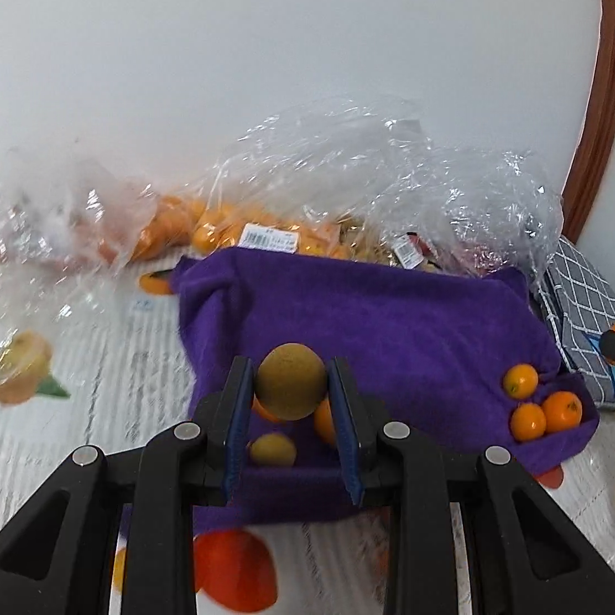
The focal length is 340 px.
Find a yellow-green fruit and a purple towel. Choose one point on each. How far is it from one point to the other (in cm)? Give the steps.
Yellow-green fruit: at (290, 379), depth ≈ 11.3 cm
Purple towel: at (432, 344), depth ≈ 28.9 cm
Offset in the image plane ≈ 13.3 cm
Depth offset = 28.9 − 11.3 = 17.6 cm
Total distance = √(offset in the image plane² + depth offset²) = √(13.3² + 17.6²) = 22.1 cm
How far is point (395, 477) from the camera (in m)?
0.067
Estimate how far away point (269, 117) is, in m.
0.346
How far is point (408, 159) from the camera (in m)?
0.394
